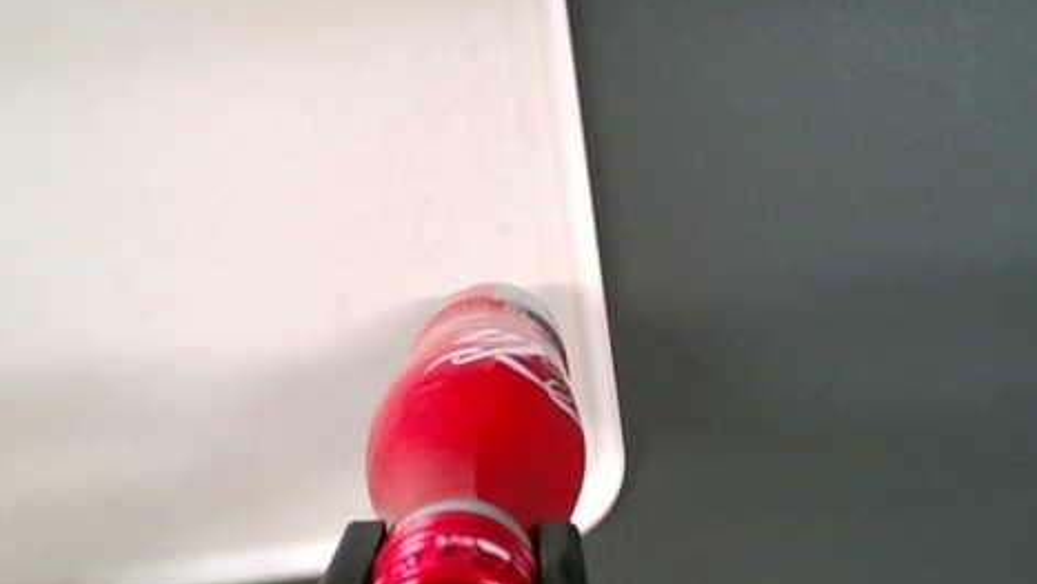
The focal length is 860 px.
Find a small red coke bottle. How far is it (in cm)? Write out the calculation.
Position in the image: (478, 436)
Endpoints: (373, 503), (573, 506)
Size in the image = √((573 - 373)² + (506 - 503)²) = 200 px
Actual size ≈ 4.0 cm
Distance = focal length · actual size / size in the image = 860 · 4.0 / 200 = 17.2 cm
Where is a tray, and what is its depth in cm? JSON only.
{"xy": [147, 174], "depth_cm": 33.2}
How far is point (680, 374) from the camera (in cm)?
34.9
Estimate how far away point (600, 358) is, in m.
0.343
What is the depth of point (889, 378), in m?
0.350
